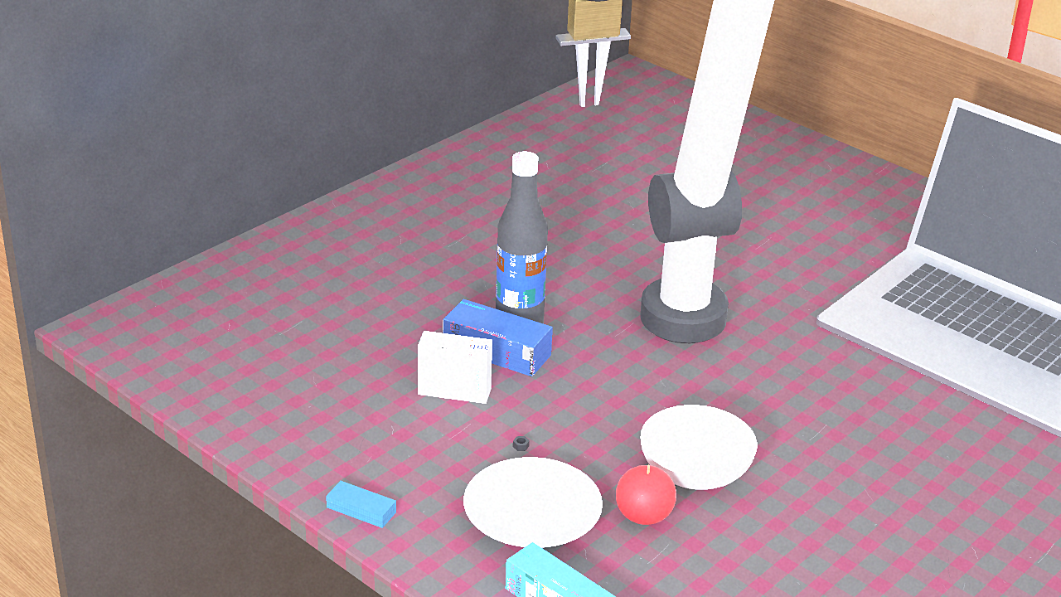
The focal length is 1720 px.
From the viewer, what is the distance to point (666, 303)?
83.12 inches

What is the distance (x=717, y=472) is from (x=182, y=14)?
0.832m

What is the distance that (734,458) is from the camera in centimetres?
190.4

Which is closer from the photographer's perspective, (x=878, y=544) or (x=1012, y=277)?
(x=878, y=544)

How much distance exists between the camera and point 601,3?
2318 millimetres

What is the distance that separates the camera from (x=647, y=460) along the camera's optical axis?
1865 mm

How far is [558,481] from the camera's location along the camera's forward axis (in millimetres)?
1859

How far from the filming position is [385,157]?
243.8 cm

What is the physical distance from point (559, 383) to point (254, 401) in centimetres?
35.4

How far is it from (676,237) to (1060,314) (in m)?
0.520

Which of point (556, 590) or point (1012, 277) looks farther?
point (1012, 277)

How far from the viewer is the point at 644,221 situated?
2.343 metres

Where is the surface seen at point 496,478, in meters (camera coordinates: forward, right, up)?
(1.854, -0.036, -0.193)

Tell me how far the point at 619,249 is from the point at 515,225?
0.286 meters

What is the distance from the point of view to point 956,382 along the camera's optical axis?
203.8 centimetres

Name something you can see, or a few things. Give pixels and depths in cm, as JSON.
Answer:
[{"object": "laptop", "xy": [976, 271], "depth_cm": 223.2}, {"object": "box", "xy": [506, 333], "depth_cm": 203.5}]

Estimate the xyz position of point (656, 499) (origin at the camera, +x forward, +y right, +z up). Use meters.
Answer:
(1.789, 0.131, -0.209)

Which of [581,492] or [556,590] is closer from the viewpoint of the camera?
[556,590]
